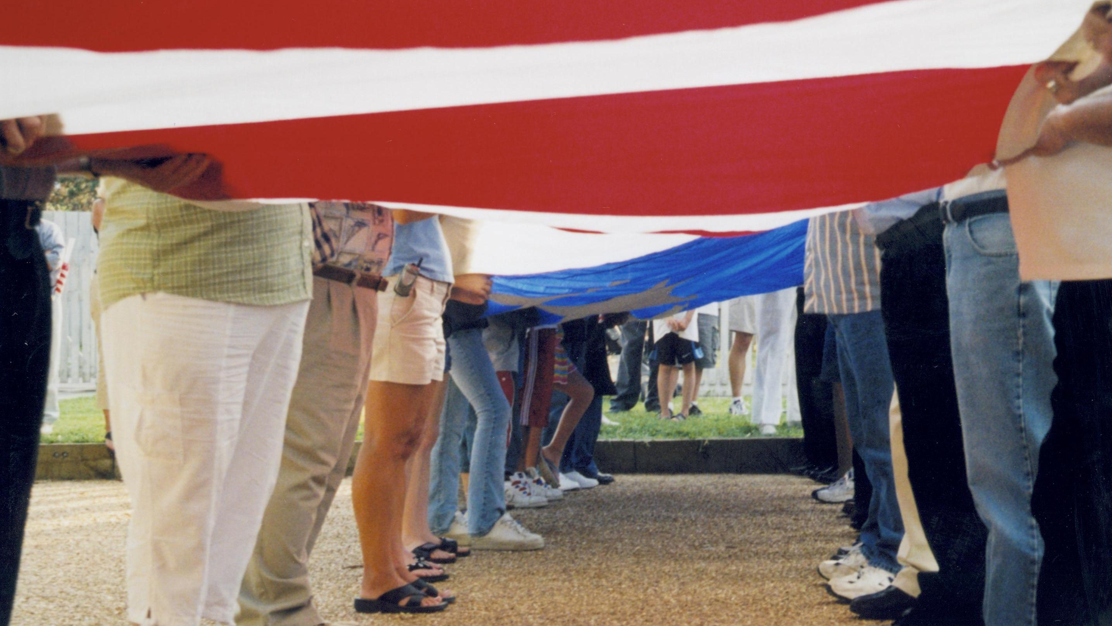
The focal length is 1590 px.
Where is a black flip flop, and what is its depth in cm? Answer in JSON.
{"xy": [394, 604], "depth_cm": 394.8}
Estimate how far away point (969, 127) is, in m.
2.901
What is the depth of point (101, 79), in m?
2.549
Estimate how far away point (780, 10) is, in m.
2.548
